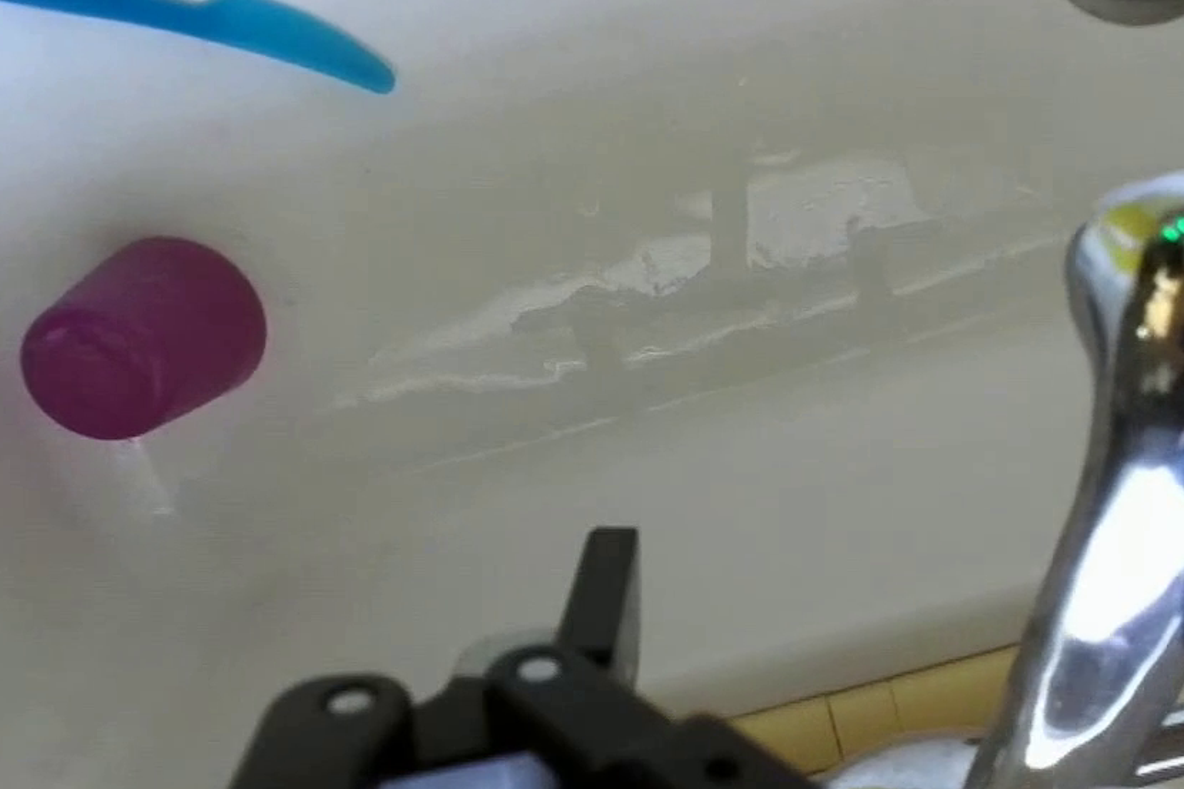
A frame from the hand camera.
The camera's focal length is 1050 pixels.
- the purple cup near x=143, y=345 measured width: 0.102 metres
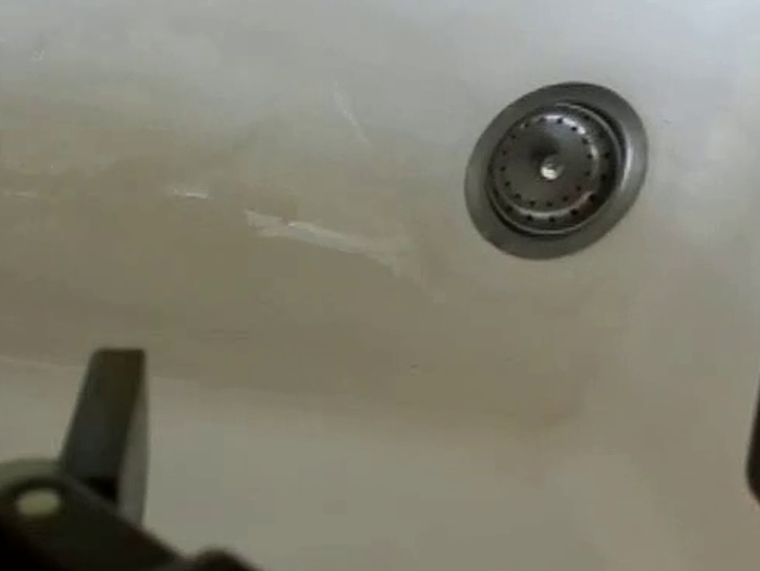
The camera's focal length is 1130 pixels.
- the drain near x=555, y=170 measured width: 0.112 metres
